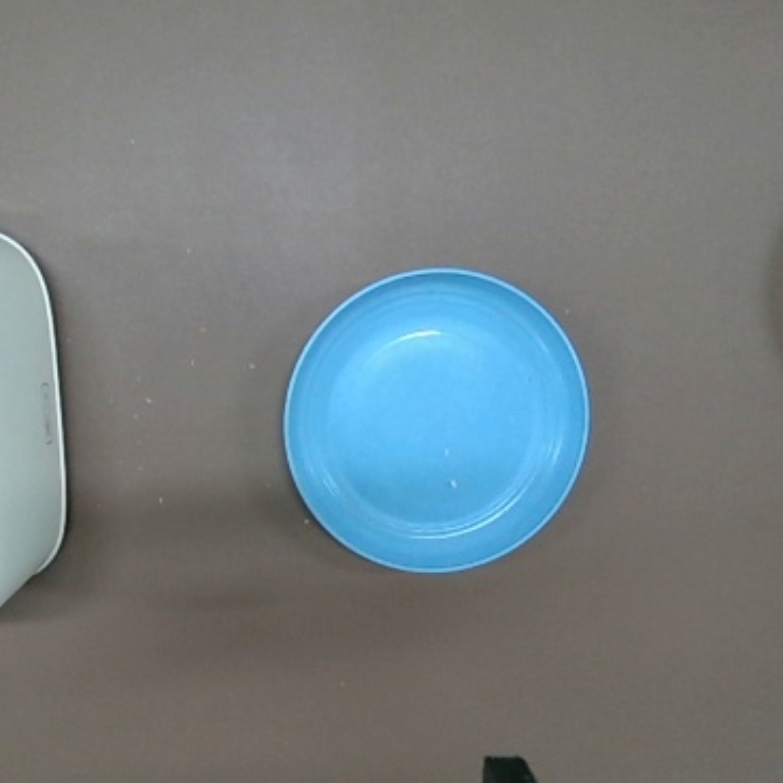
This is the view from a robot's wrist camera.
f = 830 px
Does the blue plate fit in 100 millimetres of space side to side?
No.
